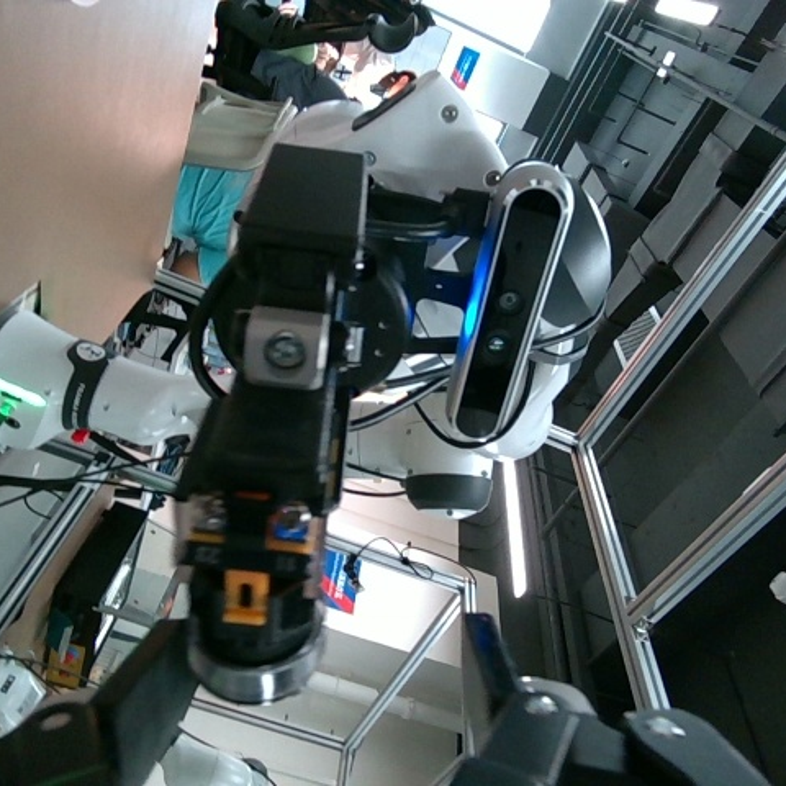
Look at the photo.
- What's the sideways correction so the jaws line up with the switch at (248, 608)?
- Left 0.015 meters.
